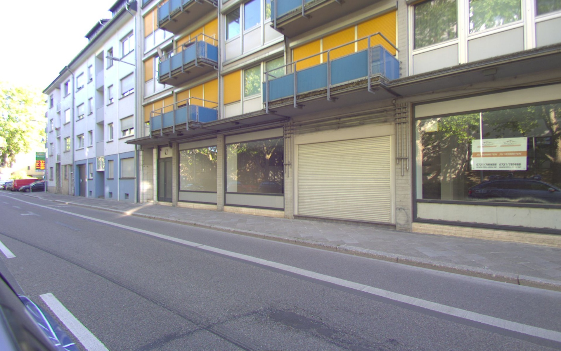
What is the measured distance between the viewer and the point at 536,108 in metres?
6.63

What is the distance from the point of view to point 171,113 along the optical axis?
13.3 metres

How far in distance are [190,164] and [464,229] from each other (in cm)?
1329

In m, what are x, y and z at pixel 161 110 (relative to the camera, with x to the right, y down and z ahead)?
(-6.60, -3.58, 16.83)

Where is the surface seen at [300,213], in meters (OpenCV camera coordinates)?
(0.86, 1.32, 10.23)

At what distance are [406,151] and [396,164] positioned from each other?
44 centimetres

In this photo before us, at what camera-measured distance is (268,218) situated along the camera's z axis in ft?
35.7

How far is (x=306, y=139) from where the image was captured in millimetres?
10049

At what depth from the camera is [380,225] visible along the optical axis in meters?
8.27

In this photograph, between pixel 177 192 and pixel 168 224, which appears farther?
pixel 177 192

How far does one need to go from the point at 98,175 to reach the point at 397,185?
979 inches

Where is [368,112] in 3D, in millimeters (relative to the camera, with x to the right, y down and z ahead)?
(2701, -1758, 8559)

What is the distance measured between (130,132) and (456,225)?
20012 millimetres

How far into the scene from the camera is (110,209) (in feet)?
54.2

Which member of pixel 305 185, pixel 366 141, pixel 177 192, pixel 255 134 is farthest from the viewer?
pixel 177 192

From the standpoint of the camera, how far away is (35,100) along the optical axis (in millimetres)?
75781

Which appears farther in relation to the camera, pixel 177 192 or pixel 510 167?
pixel 177 192

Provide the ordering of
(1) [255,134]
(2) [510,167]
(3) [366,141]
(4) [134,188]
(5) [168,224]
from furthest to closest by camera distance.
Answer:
1. (4) [134,188]
2. (1) [255,134]
3. (5) [168,224]
4. (3) [366,141]
5. (2) [510,167]

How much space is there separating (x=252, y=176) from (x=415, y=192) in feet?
43.5

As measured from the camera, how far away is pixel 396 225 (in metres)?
7.97

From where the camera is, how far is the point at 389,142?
8.19m

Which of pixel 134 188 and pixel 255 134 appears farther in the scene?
pixel 134 188

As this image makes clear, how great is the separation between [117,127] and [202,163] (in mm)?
8747
